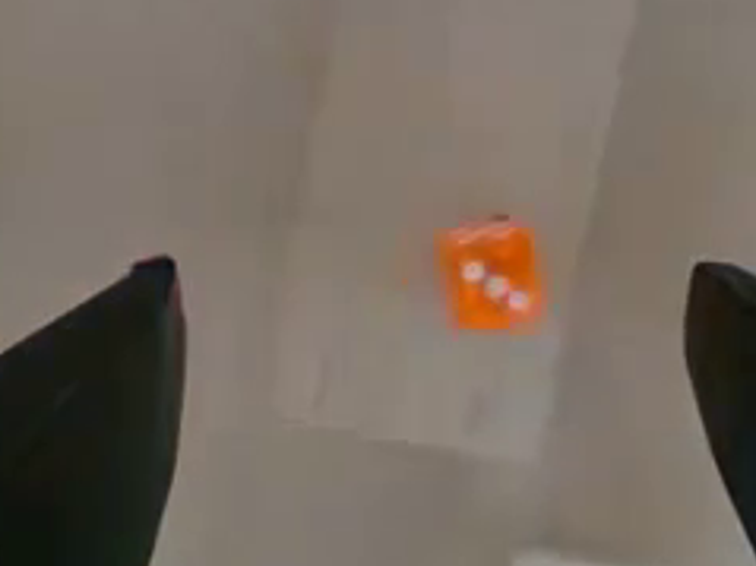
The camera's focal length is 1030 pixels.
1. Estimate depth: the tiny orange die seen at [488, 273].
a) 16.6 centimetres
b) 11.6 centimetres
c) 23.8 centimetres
a)
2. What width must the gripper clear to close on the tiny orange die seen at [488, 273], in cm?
1.6 centimetres
